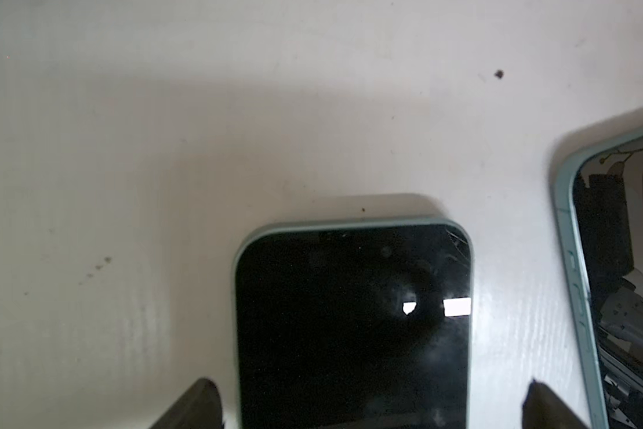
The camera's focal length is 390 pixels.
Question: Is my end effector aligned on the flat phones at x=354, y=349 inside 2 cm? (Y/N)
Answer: Y.

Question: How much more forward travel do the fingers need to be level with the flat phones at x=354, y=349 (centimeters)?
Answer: 2.2 cm.

